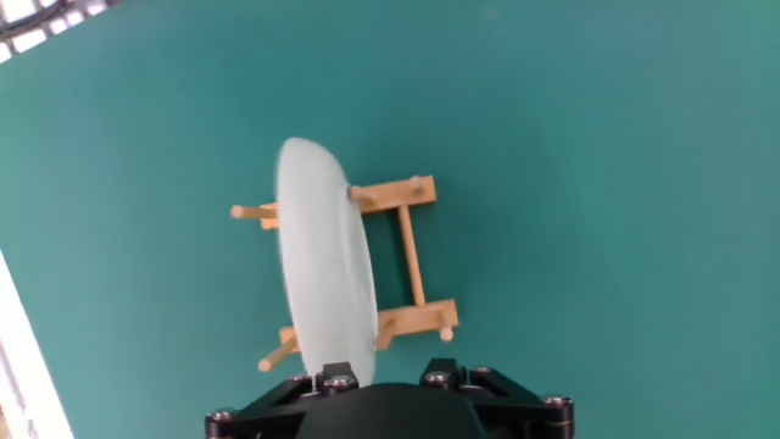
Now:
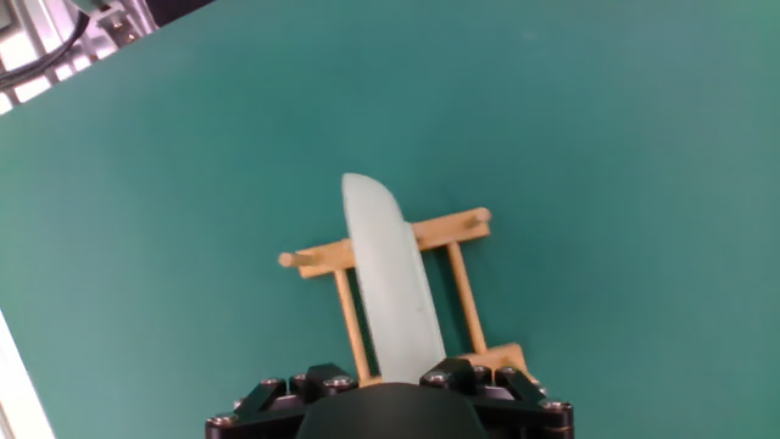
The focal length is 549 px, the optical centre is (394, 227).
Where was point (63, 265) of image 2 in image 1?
[54, 203]
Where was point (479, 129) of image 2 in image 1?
[436, 101]
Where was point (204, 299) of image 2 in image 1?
[177, 242]
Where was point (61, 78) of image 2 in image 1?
[56, 32]
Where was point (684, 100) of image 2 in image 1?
[630, 84]
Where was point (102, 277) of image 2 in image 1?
[88, 217]
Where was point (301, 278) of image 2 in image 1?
[261, 229]
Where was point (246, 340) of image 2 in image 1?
[213, 282]
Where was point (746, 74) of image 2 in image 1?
[693, 62]
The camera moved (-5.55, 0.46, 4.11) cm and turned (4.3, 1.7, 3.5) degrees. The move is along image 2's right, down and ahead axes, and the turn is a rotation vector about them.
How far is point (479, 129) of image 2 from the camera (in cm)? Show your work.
Match in image 1: (436, 101)
Lens distortion: small
Without the rotation = (436, 101) rotated by (-4.3, -1.7, -3.5) degrees = (413, 142)
Parallax in x = 413 - 479 = -66 px
Pixels from centre = 413 - 394 = 19 px
Depth = (focal length * move right - pixels from centre * move ahead) / parallax = (549 * (-5.55) - 19 * 4.11) / (-66) = (-3046.95 - 78.09) / (-66) = -3125.04 / (-66) = 47.3 cm
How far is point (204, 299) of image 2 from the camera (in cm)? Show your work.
Match in image 1: (177, 242)
Lens distortion: small
Without the rotation = (177, 242) rotated by (-4.3, -1.7, -3.5) degrees = (159, 298)
Parallax in x = 159 - 204 = -45 px
Pixels from centre = 159 - 394 = -235 px
Depth = (focal length * move right - pixels from centre * move ahead) / parallax = (549 * (-5.55) - (-235) * 4.11) / (-45) = (-3046.95 - (-965.85)) / (-45) = -2081.1 / (-45) = 46.2 cm
